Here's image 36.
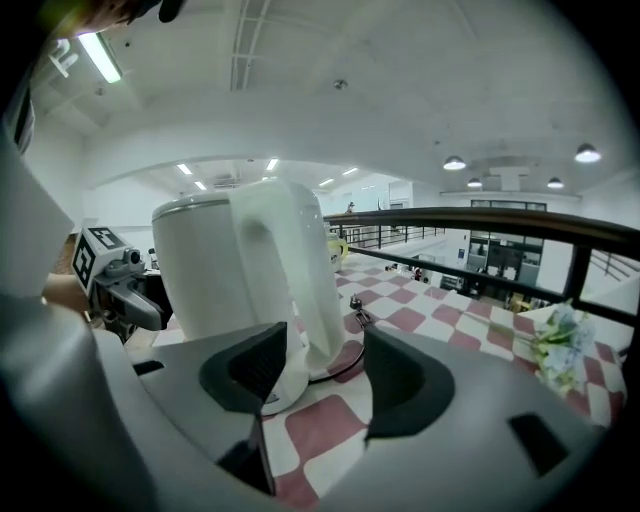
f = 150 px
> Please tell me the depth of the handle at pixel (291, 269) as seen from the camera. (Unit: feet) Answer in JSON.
{"value_ft": 0.3}
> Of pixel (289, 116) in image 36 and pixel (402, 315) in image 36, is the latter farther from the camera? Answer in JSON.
{"value": false}
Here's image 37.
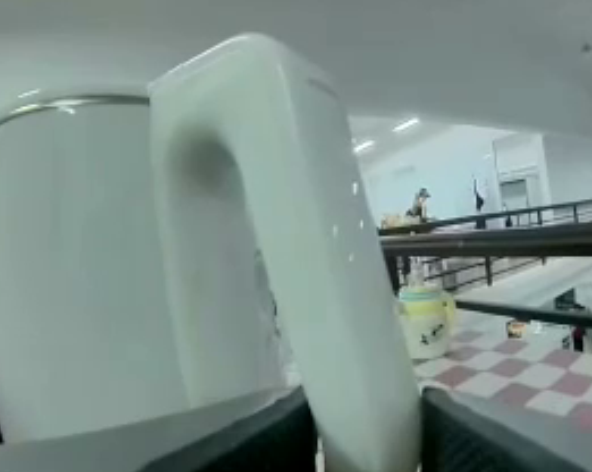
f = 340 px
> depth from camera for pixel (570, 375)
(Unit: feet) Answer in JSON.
{"value_ft": 1.5}
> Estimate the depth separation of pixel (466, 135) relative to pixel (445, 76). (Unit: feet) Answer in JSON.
{"value_ft": 6.4}
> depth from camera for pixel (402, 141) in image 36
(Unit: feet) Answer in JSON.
{"value_ft": 10.0}
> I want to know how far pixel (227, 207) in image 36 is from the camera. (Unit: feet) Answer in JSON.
{"value_ft": 0.3}
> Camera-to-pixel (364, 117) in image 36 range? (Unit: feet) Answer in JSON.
{"value_ft": 7.9}
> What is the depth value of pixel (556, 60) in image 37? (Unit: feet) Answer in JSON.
{"value_ft": 11.1}
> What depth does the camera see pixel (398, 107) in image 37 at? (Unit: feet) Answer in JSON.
{"value_ft": 10.0}
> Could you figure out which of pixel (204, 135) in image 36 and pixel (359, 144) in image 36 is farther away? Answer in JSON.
{"value": "pixel (359, 144) in image 36"}
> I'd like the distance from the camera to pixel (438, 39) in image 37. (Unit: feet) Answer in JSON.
{"value_ft": 9.9}
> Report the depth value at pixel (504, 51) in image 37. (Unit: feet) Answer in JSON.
{"value_ft": 10.8}
